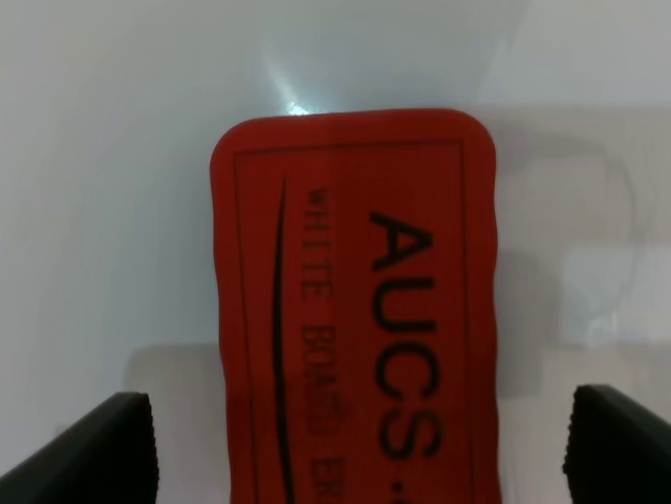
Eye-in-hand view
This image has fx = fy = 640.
Any eraser in view?
Answer:
Yes.
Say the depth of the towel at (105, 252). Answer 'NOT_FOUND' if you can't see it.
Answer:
NOT_FOUND
Based on this photo, what's the distance between pixel (69, 48) and pixel (428, 69)?
Answer:
I get 7.6 cm.
